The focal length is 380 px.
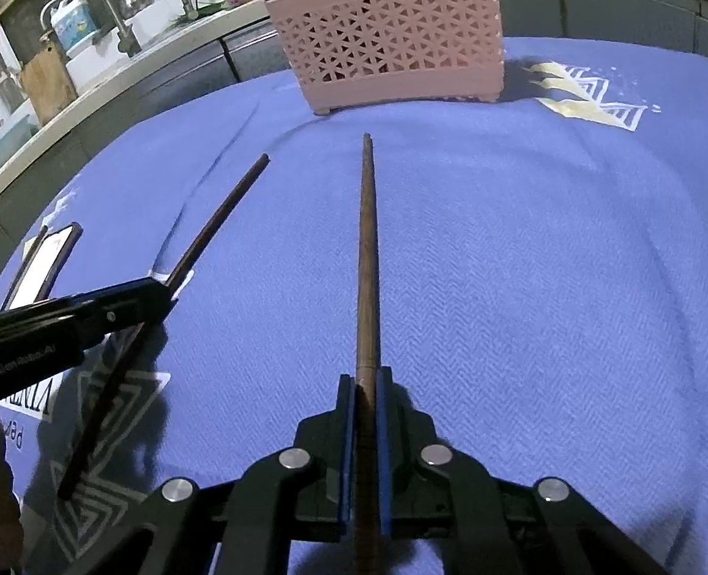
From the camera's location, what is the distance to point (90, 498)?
5.18 inches

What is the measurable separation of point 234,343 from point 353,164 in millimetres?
125

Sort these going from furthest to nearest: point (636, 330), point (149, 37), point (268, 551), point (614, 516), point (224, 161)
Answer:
point (149, 37) > point (224, 161) > point (636, 330) > point (614, 516) > point (268, 551)

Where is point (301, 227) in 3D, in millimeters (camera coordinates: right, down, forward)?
(-27, -32, 195)

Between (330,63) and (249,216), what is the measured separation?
0.433 ft

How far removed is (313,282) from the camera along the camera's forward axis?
169 mm

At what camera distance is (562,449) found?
96mm

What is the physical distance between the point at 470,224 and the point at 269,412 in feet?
0.38

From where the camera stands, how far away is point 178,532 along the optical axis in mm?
54

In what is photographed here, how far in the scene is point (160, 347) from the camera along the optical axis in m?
0.17

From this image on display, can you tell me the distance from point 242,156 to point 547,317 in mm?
242

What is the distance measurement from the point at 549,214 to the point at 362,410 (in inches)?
4.64

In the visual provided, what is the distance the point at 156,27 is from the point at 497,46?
1190 millimetres

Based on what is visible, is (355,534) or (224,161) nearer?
(355,534)

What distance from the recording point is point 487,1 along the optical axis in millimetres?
173

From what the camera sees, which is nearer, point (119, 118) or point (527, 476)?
point (527, 476)

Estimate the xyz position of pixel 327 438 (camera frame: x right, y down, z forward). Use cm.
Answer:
(-0.7, 3.8, 9.0)

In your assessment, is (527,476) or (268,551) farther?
(527,476)

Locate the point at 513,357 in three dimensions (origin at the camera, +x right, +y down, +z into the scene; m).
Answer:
(0.055, 0.024, 0.120)

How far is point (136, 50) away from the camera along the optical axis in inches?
31.12

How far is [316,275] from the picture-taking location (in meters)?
0.17

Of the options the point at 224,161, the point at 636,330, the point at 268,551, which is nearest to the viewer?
the point at 268,551

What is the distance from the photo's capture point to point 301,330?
0.15 m
